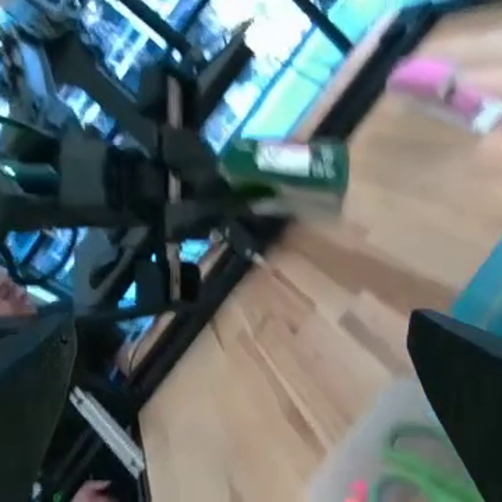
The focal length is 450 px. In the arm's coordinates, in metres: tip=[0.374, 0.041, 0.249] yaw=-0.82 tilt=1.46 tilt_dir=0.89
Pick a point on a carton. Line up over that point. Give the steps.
Carton: pixel (297, 161)
Spot straight below the gripper: right of the image
Offset right in the image ≈ 0.009 m, after correcting for the viewing angle (in raw pixels, the point is left of the landing spot)
Offset up in the image ≈ 0.193 m
Image right, in the arm's axes = (cos(yaw), sin(yaw)) = (cos(-0.82), sin(-0.82)) = (0.682, -0.731)
Image up, in the arm's axes = (-sin(yaw), cos(yaw)) = (0.731, 0.682)
Move = offset right × image right + offset up × image up = 0.009 × (0.682, -0.731) + 0.193 × (0.731, 0.682) = (0.147, 0.125) m
New position = tip + move = (0.374, 0.041) + (0.147, 0.125) = (0.521, 0.166) m
Distance to move = √(0.147² + 0.125²) = 0.193 m
Lined up already (within 0.02 m)? 0.193 ≥ 0.02, so no
